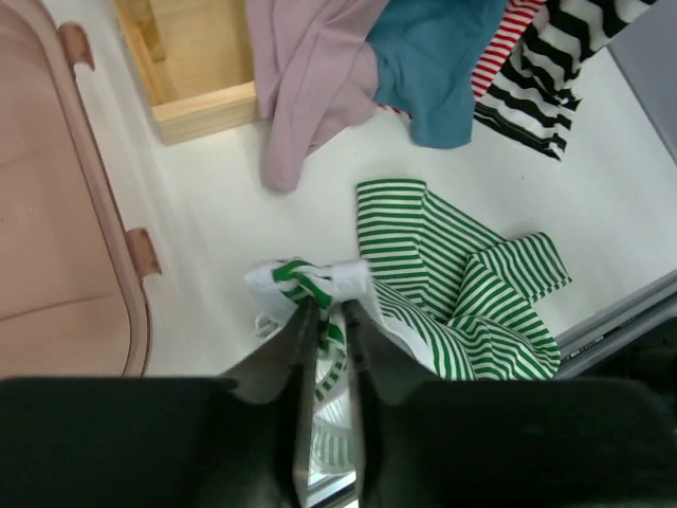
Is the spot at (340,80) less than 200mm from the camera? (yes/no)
No.

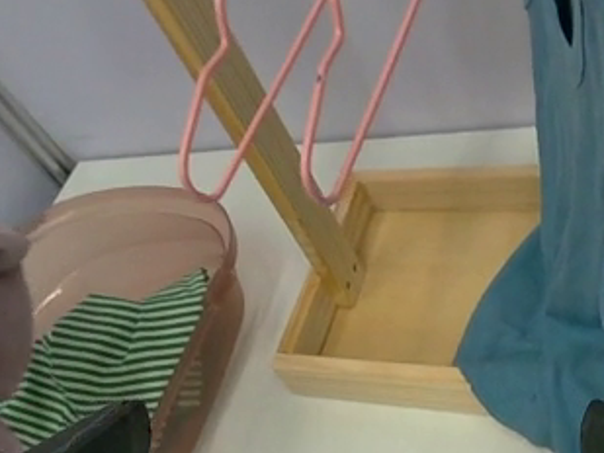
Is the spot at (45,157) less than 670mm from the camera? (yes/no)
No.

